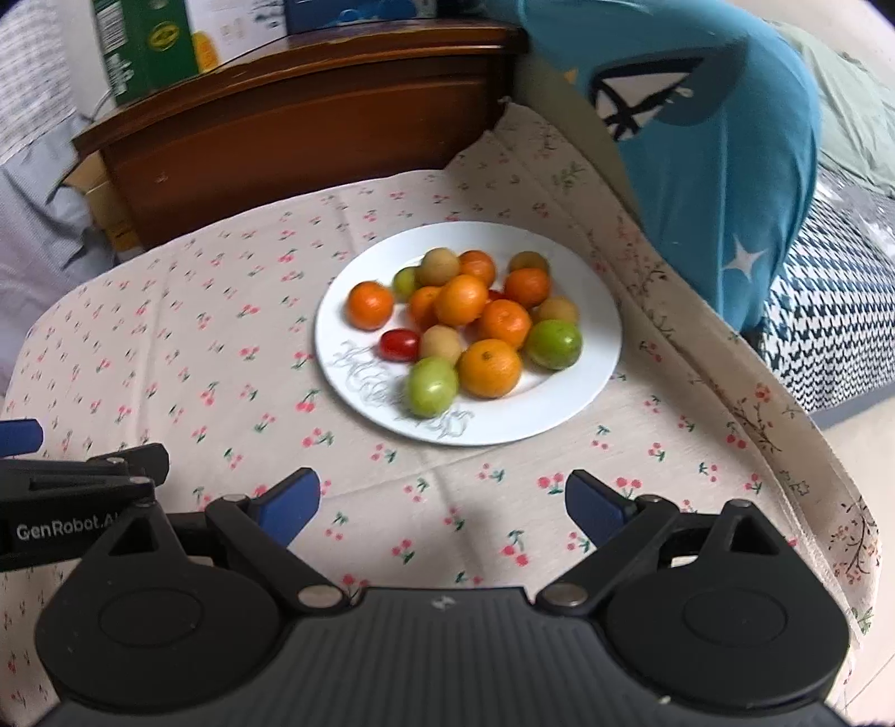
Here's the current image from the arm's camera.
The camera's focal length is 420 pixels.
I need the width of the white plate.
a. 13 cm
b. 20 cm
b.
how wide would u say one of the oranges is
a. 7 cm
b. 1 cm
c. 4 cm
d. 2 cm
c.
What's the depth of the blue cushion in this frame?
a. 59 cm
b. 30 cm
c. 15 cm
c.
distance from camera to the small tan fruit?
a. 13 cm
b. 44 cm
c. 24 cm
c.
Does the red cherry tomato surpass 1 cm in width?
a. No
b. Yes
b.
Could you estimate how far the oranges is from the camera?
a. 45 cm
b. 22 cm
b.
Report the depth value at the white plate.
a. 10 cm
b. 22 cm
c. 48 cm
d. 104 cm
b.
